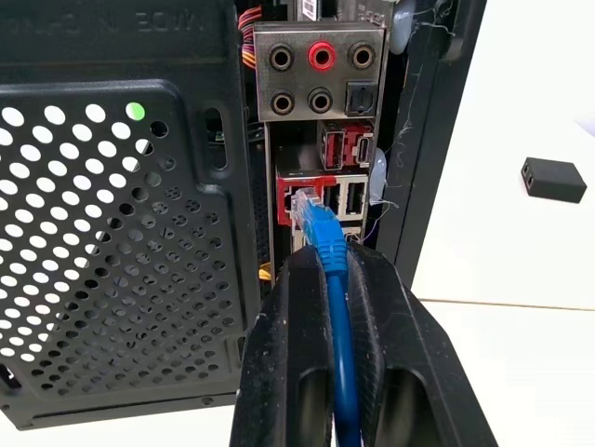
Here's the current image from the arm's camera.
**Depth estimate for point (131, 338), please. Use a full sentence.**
Point (131, 338) sits 16.7cm from the camera.

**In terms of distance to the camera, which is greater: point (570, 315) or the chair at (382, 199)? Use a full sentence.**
I don't see the chair anywhere in the frame.

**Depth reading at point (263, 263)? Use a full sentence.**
Point (263, 263) is at a depth of 16.1cm.

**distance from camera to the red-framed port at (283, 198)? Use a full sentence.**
The red-framed port at (283, 198) sits 13.5cm from the camera.

